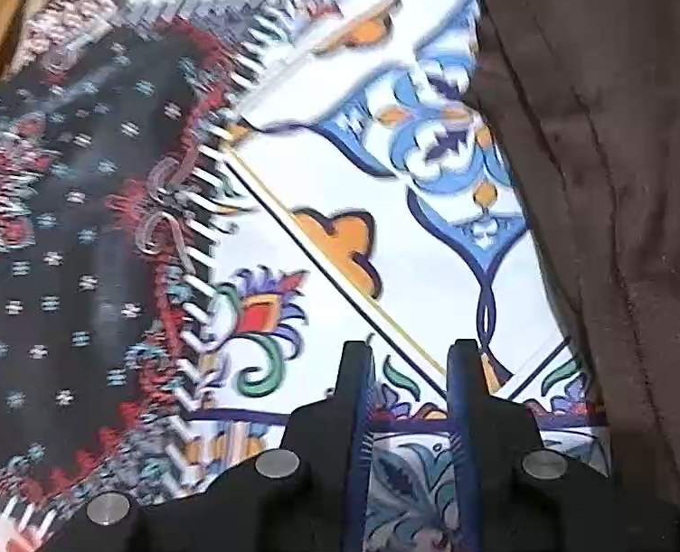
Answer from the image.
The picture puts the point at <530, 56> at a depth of 159 millimetres.
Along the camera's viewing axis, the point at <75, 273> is 211 millimetres out.
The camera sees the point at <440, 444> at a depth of 138 millimetres.
